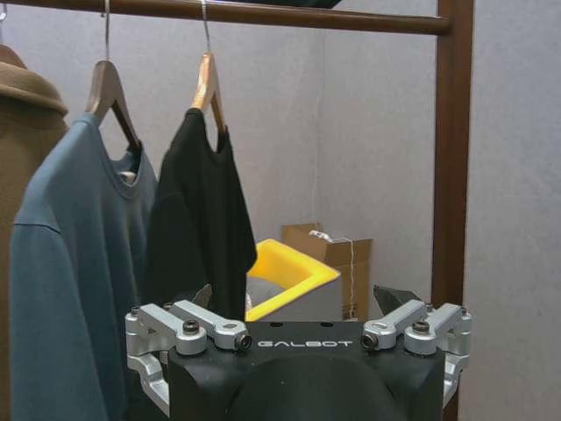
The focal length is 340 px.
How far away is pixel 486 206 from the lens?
47.22 inches

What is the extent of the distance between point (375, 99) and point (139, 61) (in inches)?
52.83

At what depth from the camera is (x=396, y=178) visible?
58.49 inches

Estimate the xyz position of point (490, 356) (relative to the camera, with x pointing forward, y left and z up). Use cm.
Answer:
(124.2, -78.0, -52.4)

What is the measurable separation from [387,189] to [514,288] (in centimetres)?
60.3

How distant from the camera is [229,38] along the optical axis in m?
2.113

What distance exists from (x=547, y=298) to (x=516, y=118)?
0.583 m

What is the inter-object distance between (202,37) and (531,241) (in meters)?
1.873

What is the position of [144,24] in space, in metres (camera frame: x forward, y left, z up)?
(1.933, 0.750, 1.066)

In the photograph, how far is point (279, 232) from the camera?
2255mm

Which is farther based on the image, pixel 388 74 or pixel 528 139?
pixel 388 74

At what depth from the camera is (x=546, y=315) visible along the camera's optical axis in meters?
1.090

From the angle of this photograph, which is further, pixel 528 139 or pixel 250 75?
pixel 250 75

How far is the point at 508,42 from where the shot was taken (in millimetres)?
1098

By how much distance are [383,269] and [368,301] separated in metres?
0.207

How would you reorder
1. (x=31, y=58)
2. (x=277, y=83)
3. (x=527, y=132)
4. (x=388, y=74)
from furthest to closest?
(x=277, y=83), (x=31, y=58), (x=388, y=74), (x=527, y=132)

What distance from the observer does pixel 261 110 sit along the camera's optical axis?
2.247 meters

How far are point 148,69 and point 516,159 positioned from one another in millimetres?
1866

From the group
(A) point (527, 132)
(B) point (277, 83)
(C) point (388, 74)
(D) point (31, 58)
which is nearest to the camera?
(A) point (527, 132)

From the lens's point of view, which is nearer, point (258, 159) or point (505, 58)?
point (505, 58)

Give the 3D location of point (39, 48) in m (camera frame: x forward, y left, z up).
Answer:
(1.775, 1.236, 0.855)

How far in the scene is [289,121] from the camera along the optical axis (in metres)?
2.113

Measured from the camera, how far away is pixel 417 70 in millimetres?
1357
